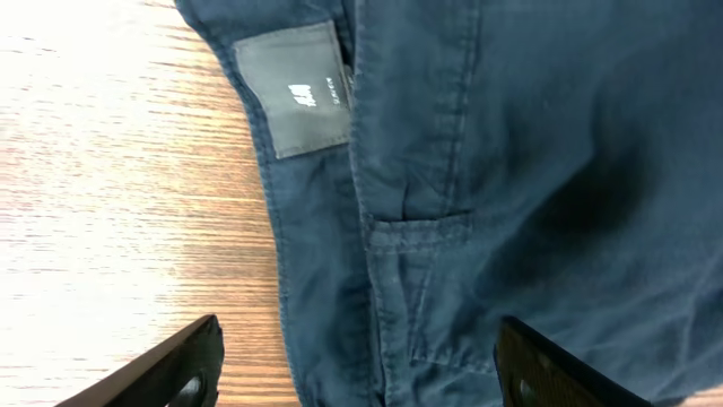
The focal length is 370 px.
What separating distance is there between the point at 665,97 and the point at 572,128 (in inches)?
1.32

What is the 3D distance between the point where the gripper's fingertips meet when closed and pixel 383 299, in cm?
3.8

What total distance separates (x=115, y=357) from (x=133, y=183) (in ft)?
0.247

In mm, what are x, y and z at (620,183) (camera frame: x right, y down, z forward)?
(93, -7, 131)

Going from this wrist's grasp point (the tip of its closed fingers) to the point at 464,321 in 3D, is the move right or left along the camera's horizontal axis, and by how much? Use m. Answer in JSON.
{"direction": "right", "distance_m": 0.040}

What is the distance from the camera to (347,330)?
0.148m

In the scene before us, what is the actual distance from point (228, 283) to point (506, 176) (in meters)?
0.113

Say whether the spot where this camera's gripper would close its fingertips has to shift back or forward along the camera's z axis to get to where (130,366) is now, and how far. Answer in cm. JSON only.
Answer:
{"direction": "back", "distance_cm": 2.9}

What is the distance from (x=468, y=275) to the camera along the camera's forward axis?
134mm

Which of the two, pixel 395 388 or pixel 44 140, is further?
pixel 395 388

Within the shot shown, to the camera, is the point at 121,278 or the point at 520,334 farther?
the point at 121,278

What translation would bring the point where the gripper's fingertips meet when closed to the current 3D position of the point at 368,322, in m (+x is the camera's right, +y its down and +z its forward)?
(0.003, 0.013, 0.049)

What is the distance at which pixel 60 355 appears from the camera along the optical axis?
0.472ft

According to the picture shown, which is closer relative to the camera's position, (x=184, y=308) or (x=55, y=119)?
(x=55, y=119)

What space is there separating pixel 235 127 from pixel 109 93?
40mm

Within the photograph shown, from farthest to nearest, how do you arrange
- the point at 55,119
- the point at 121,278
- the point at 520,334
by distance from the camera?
the point at 121,278
the point at 55,119
the point at 520,334

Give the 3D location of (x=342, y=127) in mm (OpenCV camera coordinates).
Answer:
(-7, -26, 125)

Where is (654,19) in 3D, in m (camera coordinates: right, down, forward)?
(0.097, -0.061, 0.121)

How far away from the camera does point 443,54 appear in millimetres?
114

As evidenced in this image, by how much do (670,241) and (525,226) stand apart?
55mm

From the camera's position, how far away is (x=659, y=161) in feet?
0.422

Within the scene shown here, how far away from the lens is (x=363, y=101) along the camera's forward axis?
0.369 ft

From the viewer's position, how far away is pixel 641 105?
0.412 ft

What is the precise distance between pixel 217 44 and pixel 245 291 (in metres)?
0.091

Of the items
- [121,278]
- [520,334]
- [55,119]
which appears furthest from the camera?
[121,278]

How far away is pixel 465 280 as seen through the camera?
0.135m

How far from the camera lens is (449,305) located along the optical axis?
136 millimetres
